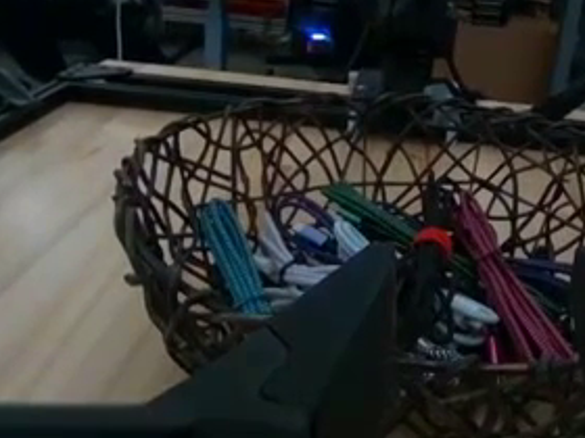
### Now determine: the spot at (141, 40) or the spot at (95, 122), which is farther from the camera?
The spot at (141, 40)

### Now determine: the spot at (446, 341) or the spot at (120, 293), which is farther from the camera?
The spot at (120, 293)

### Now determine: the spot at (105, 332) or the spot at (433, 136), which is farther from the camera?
The spot at (433, 136)

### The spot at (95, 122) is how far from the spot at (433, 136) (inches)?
13.7 in

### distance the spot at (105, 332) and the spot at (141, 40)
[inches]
111.7 in

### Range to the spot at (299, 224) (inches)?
17.6 in

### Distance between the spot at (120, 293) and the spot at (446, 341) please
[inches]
8.4 in

